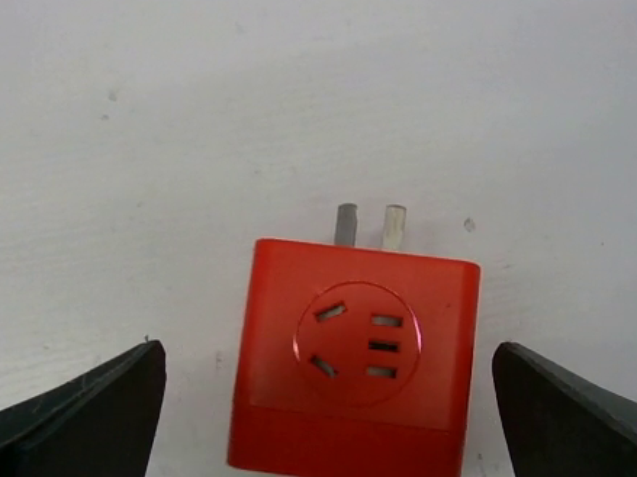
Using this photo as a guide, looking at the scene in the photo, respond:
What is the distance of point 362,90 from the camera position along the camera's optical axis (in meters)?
0.22

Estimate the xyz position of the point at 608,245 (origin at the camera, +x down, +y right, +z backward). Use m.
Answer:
(0.003, 0.106, -0.204)

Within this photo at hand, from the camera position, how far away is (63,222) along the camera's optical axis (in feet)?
0.71

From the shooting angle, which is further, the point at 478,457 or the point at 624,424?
the point at 478,457

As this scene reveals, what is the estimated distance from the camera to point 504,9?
228 mm

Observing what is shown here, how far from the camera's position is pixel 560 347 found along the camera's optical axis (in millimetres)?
197

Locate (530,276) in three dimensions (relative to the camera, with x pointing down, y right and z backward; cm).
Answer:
(1.4, 7.6, -20.3)

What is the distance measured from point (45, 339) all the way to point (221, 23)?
138 millimetres

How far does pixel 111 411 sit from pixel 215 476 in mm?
93

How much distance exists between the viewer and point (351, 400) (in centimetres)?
13.9

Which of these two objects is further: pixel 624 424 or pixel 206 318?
pixel 206 318

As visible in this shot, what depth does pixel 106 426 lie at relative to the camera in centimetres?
11.1

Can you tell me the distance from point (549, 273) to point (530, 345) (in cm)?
2.7

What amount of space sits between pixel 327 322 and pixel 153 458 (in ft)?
0.32

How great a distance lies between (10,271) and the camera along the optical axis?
213mm

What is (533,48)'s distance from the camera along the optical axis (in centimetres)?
22.4

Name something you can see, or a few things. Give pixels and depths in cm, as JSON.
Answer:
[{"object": "red plug", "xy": [359, 374], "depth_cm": 14.0}, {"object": "white table", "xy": [76, 76], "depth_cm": 23.0}]

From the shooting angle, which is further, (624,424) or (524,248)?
(524,248)
